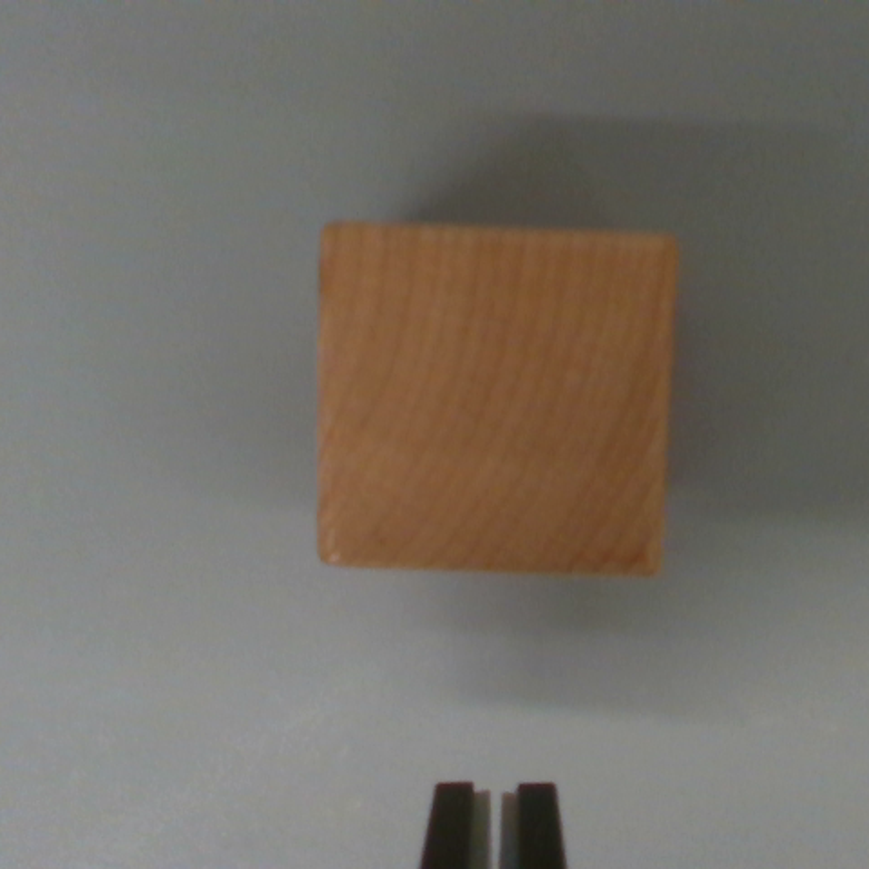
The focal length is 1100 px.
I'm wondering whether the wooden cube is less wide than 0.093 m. yes
